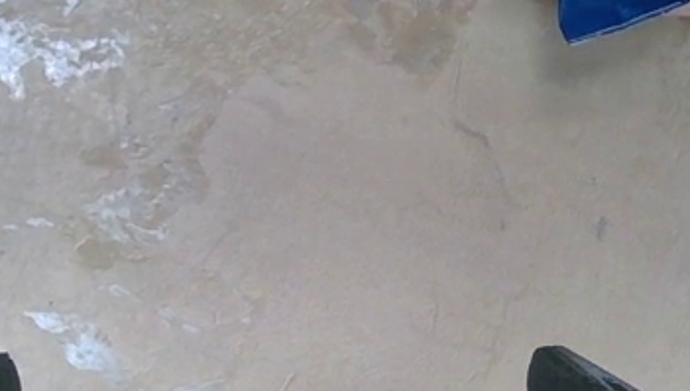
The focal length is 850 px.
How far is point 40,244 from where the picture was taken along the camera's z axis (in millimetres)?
301

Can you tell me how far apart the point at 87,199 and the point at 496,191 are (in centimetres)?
16.5

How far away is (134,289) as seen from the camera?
0.307 metres

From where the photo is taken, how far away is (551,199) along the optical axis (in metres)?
0.362

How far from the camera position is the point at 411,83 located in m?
0.356

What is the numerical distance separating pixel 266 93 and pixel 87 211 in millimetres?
84

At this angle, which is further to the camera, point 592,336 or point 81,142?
point 592,336

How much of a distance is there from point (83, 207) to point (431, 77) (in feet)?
0.498

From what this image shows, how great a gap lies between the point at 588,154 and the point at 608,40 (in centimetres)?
5.6

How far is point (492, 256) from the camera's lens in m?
0.348

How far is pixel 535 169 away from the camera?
1.190ft

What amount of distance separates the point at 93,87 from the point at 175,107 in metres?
0.032

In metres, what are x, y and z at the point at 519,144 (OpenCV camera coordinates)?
(0.074, -0.021, 0.364)

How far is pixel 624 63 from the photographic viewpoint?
15.24 inches

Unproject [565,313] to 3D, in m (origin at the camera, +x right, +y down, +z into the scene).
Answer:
(0.091, 0.049, 0.352)

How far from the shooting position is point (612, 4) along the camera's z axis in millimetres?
330

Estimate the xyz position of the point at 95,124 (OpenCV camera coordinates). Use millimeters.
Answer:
(-94, -26, 316)

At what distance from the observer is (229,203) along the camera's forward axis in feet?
1.061

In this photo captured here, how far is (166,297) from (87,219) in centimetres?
4.1
